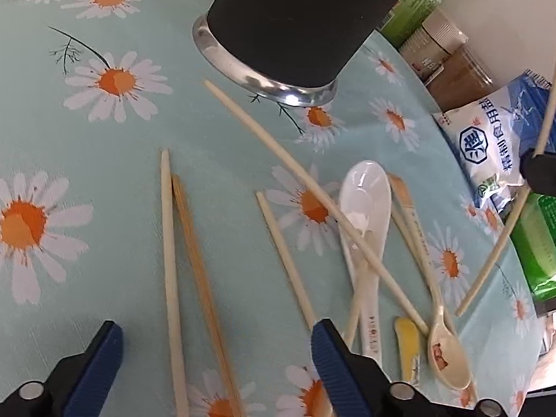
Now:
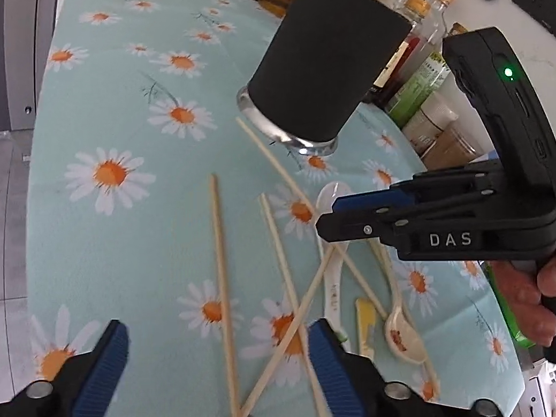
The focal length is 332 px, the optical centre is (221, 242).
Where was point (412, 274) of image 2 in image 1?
[445, 255]
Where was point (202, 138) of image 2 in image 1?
[152, 114]
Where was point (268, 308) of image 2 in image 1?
[293, 378]
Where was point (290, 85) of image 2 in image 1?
[276, 14]
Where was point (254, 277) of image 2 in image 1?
[269, 341]
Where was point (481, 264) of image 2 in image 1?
[500, 211]
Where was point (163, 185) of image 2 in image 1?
[106, 221]
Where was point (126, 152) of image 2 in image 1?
[38, 175]
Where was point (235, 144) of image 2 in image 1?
[204, 112]
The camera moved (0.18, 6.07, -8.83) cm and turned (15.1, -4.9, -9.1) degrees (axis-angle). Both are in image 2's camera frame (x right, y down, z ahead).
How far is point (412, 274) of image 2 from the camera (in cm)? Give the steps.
Match in image 1: (445, 255)
Lens distortion: too large to triangulate
Estimated depth ≈ 27.2 cm
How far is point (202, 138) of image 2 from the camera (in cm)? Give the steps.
Match in image 1: (152, 114)
Lens distortion: too large to triangulate
Estimated depth ≈ 27.1 cm
